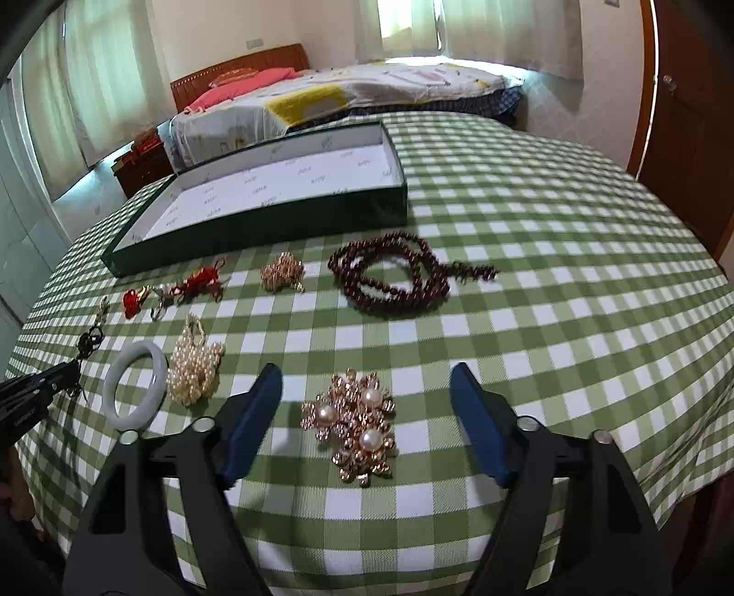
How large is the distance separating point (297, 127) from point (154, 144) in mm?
1847

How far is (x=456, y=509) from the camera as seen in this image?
0.280 feet

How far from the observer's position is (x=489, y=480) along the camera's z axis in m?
0.091

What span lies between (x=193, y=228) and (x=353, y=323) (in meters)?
0.160

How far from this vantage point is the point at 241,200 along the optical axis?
0.288 metres

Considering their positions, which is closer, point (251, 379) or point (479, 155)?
point (251, 379)

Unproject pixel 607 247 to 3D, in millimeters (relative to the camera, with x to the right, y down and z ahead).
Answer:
(205, -41, 173)

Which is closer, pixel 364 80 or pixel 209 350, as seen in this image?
pixel 209 350

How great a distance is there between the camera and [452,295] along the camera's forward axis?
16.2cm

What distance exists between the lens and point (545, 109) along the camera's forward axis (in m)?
1.090

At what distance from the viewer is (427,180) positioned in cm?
26.1

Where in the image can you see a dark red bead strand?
[395, 280]

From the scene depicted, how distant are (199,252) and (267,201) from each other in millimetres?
91

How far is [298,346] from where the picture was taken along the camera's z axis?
0.495ft

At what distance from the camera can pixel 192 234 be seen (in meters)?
0.204

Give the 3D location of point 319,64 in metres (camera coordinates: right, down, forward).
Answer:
(-0.457, -2.247, 2.036)

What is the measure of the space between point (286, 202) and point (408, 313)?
0.386 feet

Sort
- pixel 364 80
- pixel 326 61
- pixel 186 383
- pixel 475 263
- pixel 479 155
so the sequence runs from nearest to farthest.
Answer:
pixel 186 383 → pixel 475 263 → pixel 479 155 → pixel 364 80 → pixel 326 61
